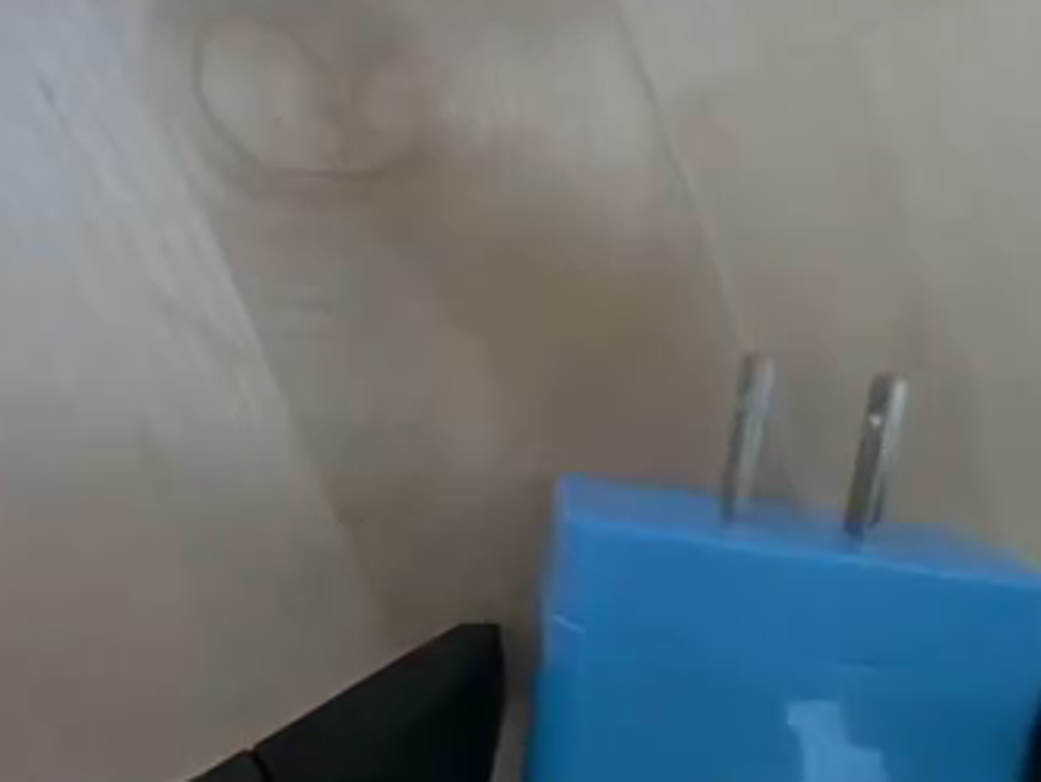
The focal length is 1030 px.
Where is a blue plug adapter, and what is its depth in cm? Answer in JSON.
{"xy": [770, 770], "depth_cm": 8.9}
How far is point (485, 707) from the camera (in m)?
0.100
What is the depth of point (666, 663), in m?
0.087
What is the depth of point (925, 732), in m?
0.090
